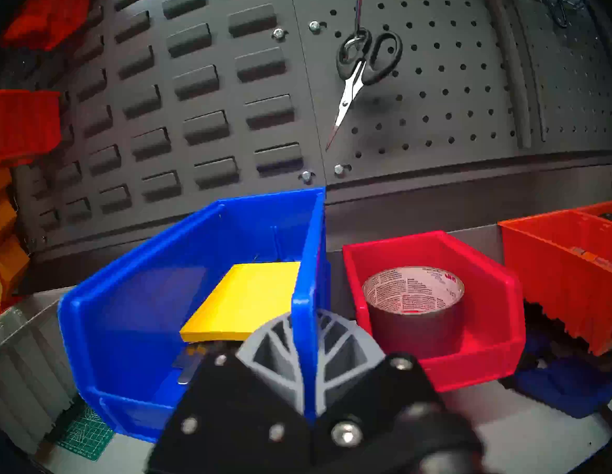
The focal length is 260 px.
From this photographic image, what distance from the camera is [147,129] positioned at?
0.274 metres

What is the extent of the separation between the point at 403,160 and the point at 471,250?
121mm

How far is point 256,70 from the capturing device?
0.822ft

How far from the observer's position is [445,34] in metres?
0.227

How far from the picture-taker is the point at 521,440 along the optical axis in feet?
0.516

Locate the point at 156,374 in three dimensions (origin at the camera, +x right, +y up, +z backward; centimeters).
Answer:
(-8.4, -7.6, -12.8)

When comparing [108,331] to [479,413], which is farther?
[479,413]

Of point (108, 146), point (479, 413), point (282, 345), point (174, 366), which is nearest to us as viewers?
point (282, 345)

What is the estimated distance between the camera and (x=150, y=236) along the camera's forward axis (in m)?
0.313

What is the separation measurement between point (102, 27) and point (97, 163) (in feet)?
0.593

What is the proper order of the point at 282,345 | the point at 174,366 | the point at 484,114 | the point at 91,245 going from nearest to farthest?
the point at 282,345, the point at 174,366, the point at 484,114, the point at 91,245

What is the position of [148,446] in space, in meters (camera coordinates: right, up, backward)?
(-0.174, -0.228, -0.225)

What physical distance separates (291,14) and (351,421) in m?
0.330

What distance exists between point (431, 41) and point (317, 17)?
0.397ft

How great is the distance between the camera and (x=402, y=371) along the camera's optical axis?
0.217 feet

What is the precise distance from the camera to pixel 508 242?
0.232 meters

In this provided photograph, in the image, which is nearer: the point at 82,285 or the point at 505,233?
the point at 82,285

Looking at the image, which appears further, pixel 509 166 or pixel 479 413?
pixel 509 166

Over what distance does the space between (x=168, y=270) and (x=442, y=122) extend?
28.7 centimetres

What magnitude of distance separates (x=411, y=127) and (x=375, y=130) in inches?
1.49

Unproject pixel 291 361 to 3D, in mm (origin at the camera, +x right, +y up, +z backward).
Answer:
(-5, -38, -74)

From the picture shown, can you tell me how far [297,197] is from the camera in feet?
0.758

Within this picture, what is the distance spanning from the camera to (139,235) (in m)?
0.313
